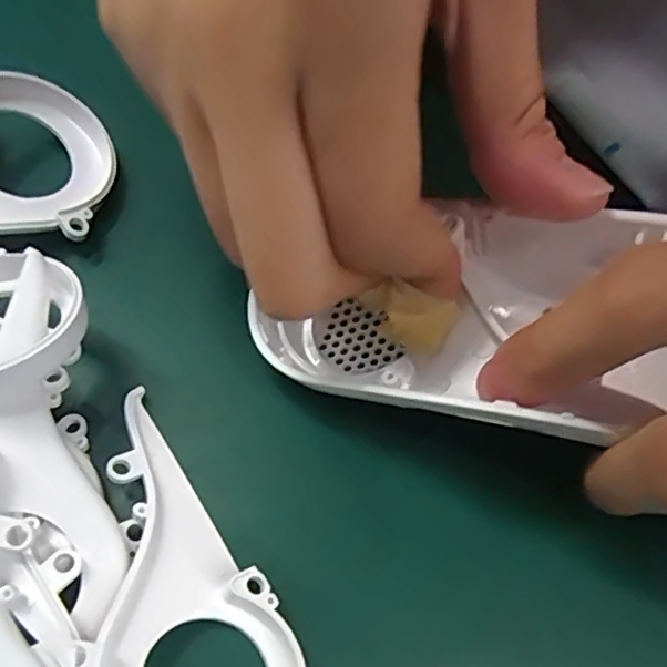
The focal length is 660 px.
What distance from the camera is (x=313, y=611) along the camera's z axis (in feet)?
0.498

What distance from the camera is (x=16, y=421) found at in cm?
13.7

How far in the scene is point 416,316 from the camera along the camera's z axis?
156 mm

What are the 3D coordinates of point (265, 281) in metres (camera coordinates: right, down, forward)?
(-0.014, -0.009, 0.133)

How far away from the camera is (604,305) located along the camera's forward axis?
4.49 inches

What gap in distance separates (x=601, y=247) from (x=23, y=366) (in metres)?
0.135

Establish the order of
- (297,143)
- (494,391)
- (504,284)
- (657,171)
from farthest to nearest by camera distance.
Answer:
(657,171), (504,284), (494,391), (297,143)

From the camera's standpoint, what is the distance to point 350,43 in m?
0.112

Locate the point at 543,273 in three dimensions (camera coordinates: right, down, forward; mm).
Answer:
(50, -12, 171)

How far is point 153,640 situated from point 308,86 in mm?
110

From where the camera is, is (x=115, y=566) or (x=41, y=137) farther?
(x=41, y=137)

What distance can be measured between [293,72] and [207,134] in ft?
0.071

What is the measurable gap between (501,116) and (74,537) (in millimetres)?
126

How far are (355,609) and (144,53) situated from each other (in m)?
0.127

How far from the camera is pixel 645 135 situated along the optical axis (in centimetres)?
19.8

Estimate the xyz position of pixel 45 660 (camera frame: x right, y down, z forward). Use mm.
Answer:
(-60, 68, 120)

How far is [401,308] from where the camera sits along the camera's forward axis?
155 millimetres

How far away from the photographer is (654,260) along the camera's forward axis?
11.2 centimetres

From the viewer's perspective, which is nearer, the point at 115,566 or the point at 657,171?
the point at 115,566

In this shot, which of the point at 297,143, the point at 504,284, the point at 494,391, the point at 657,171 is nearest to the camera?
the point at 297,143

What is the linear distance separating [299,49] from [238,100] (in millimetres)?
13

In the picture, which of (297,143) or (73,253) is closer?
(297,143)

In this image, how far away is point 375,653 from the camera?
145 mm
